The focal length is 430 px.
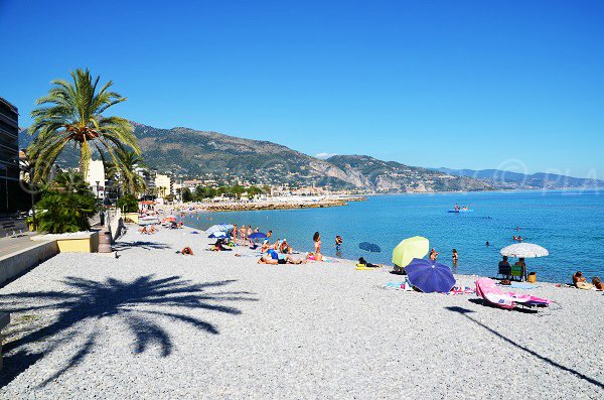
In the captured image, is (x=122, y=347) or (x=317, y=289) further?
(x=317, y=289)

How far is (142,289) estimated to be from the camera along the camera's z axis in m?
12.1

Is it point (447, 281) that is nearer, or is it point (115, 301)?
point (115, 301)

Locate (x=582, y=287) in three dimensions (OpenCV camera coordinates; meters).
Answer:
(10.15, 3.17, 15.66)

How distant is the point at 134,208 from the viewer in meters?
55.2

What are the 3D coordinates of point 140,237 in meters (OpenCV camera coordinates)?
(-12.11, 2.79, 32.41)

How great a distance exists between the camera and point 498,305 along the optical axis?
450 inches

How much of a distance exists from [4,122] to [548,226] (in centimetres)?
6662

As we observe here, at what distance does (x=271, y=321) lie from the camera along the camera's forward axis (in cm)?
954

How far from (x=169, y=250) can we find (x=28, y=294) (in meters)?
12.7

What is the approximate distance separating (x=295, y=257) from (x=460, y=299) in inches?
484

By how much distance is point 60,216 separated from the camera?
54.3 feet

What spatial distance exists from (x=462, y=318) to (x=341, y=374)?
4709 millimetres

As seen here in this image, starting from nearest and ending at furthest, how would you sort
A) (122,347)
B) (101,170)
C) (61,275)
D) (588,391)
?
(588,391) → (122,347) → (61,275) → (101,170)

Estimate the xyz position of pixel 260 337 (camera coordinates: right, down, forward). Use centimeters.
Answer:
(-82, 268, 846)

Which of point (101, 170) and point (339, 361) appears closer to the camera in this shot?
point (339, 361)

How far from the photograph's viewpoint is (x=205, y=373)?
6.66 meters

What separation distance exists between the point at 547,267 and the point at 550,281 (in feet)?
16.6

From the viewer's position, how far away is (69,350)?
727 centimetres

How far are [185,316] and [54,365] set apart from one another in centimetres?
314

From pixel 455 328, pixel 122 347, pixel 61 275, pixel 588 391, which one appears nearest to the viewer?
pixel 588 391

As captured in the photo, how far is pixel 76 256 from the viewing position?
15523 mm

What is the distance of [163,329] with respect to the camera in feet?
28.2
